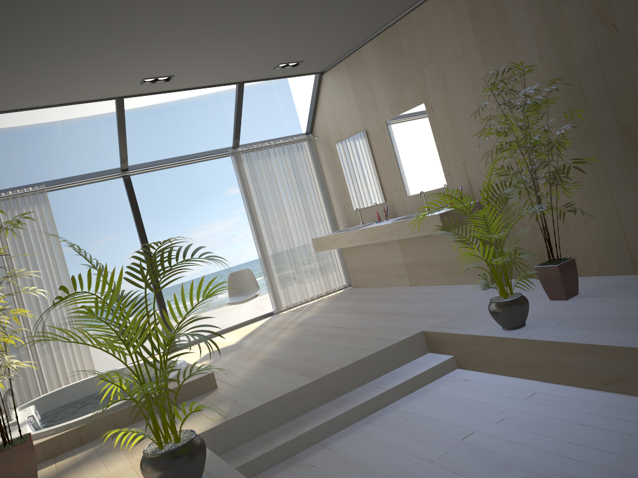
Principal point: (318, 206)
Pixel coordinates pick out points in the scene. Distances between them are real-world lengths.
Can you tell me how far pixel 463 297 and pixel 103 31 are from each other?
3644 millimetres

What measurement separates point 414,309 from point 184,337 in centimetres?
1257

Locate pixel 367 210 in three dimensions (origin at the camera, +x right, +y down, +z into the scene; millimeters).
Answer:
(592, 50, 6759)

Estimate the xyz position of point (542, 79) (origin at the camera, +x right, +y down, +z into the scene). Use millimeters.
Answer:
(1766, -1002, 4360)

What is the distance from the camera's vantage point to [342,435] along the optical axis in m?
3.33

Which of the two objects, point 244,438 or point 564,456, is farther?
point 244,438

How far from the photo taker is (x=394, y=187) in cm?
622

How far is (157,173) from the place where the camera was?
1643 centimetres

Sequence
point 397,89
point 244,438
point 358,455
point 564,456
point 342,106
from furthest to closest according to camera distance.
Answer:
point 342,106 → point 397,89 → point 244,438 → point 358,455 → point 564,456

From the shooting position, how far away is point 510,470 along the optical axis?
2.46 meters

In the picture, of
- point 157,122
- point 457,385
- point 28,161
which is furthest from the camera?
point 157,122

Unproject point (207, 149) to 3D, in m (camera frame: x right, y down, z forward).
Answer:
(-3.41, -1.75, 16.92)

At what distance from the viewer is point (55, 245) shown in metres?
5.67

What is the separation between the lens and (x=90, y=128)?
52.1ft

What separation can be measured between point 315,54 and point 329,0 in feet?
4.75

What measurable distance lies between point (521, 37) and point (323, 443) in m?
3.40

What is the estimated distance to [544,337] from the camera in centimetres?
328

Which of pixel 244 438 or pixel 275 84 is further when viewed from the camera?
pixel 275 84

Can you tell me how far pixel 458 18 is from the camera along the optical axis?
491 cm

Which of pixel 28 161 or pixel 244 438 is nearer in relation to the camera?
pixel 244 438

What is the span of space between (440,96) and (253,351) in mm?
2990

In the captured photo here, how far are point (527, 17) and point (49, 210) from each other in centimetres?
484

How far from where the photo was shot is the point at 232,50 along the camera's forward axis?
5.16m
